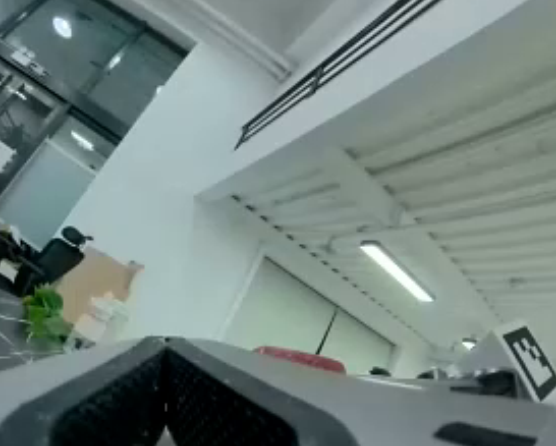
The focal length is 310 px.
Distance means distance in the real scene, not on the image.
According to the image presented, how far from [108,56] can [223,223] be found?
2967 millimetres

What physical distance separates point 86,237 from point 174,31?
351.0 centimetres

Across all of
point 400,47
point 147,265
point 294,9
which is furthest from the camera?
point 294,9

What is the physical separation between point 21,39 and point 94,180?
8.448 ft

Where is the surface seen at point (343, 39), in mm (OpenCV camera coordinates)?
(891, -2116, 3453)

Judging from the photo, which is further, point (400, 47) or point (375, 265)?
point (375, 265)

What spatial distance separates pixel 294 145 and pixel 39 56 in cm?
380.4

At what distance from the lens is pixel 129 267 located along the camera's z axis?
10.380ft

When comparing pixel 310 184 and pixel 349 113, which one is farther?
pixel 310 184

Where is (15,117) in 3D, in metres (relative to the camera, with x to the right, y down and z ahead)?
(-3.200, -1.328, 2.741)

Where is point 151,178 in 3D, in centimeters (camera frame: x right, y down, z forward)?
(-149.0, -53.5, 345.5)

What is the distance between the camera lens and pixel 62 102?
311.8cm

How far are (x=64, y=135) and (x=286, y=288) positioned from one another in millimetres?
3727

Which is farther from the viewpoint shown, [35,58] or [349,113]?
[35,58]

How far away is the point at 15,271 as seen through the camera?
208.9 centimetres

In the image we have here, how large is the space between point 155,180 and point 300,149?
2018 mm

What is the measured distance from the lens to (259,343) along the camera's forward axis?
4.237 meters

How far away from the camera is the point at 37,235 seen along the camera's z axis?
9.358 ft

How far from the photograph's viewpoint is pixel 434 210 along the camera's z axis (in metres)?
2.748

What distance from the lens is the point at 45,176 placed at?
295.6 centimetres

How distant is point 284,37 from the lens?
4.266 m

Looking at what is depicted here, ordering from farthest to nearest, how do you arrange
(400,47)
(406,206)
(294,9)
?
1. (294,9)
2. (406,206)
3. (400,47)

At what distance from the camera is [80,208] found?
9.621ft
